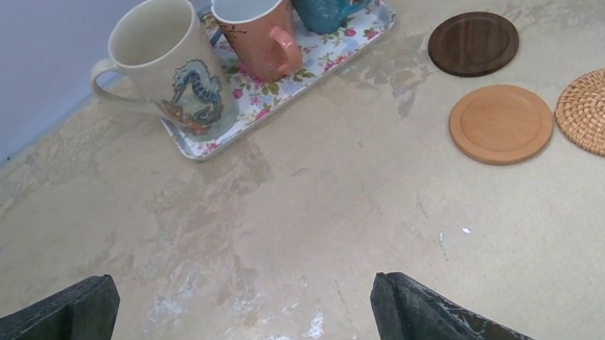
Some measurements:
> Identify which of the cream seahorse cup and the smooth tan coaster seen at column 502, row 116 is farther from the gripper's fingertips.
smooth tan coaster
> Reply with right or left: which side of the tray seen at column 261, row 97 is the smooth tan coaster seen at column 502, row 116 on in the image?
right
